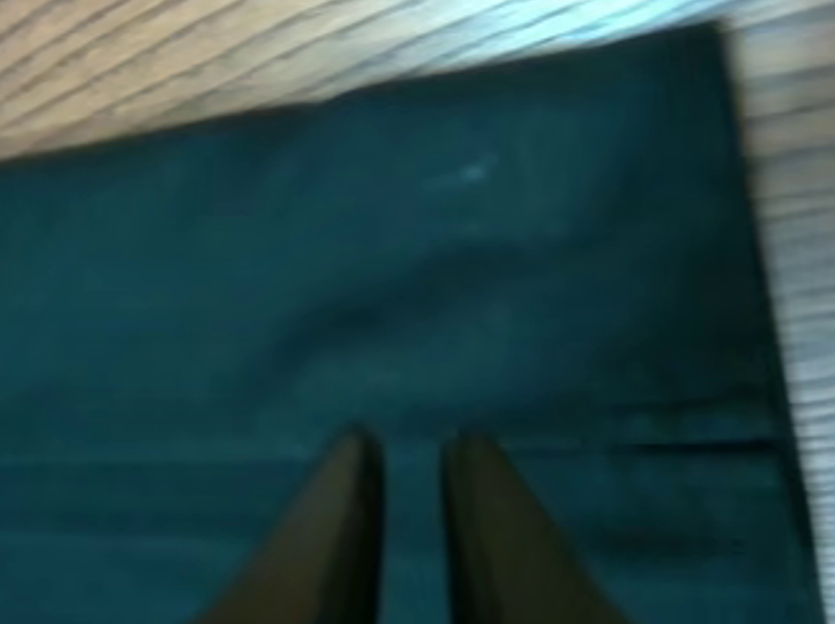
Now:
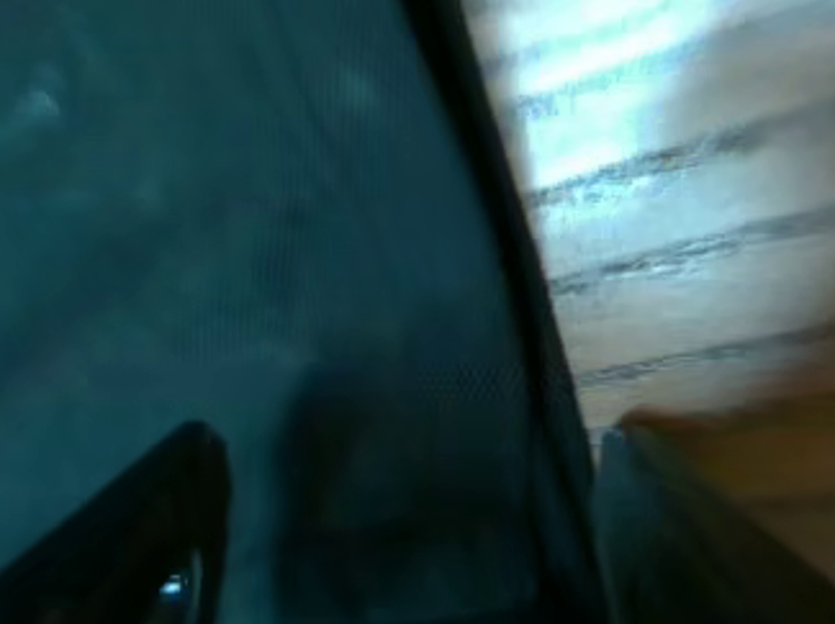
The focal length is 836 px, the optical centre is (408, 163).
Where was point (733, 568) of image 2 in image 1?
on the gripper
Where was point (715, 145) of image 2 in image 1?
out of view
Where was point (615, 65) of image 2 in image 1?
out of view
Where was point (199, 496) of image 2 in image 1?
on the gripper
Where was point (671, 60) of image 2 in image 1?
out of view
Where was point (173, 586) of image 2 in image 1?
on the gripper
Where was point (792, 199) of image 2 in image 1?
out of view
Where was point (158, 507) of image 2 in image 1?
on the gripper
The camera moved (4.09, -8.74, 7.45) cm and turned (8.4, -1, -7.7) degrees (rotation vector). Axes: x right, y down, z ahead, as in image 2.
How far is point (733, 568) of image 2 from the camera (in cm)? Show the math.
Match in image 1: it moves with the camera, so can't triangulate
Depth ≈ 6.0 cm
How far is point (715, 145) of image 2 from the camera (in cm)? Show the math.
Match in image 1: out of view, so can't triangulate
Depth ≈ 9.3 cm
